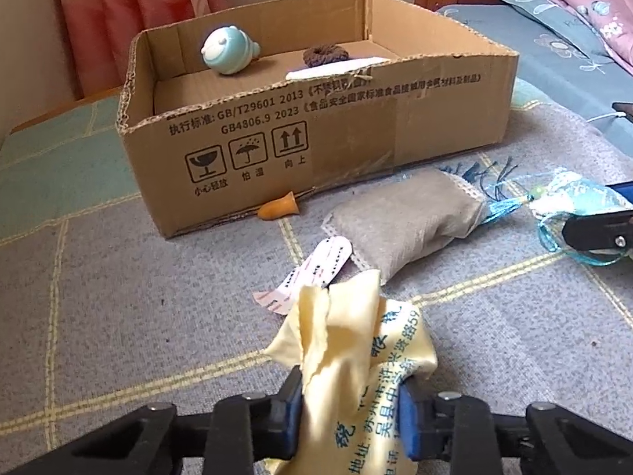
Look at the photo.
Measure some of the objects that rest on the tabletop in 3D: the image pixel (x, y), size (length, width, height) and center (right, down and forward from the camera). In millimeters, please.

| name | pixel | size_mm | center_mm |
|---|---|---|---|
| gray drawstring pouch | [389, 227] | [88, 53, 22] | [55, -12, 235] |

